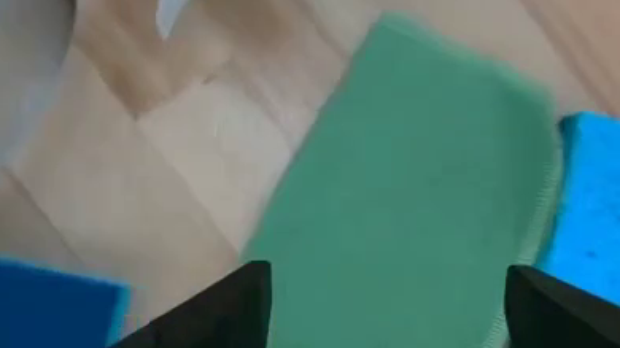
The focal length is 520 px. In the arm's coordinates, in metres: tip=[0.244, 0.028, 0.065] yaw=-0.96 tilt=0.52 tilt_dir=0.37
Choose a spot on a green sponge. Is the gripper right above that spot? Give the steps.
Green sponge: pixel (396, 243)
Spot straight below the gripper: (337, 279)
Gap right in the image ≈ 0.022 m
Gap up in the image ≈ 0.013 m
Image right, in the arm's axes = (cos(yaw), sin(yaw)) = (cos(-0.96), sin(-0.96)) = (0.574, -0.819)
Image up, in the arm's axes = (-sin(yaw), cos(yaw)) = (0.819, 0.574)
Move = gap right * image right + gap up * image up = 0.022 * (0.574, -0.819) + 0.013 * (0.819, 0.574) = (0.023, -0.011) m
Goal = tip + move = (0.244, 0.028) + (0.023, -0.011) = (0.267, 0.017) m
Distance to move = sqrt(0.023^2 + (-0.011)^2) = 0.025 m
Lined up (within 0.02 m)? 0.025 >= 0.02, so no
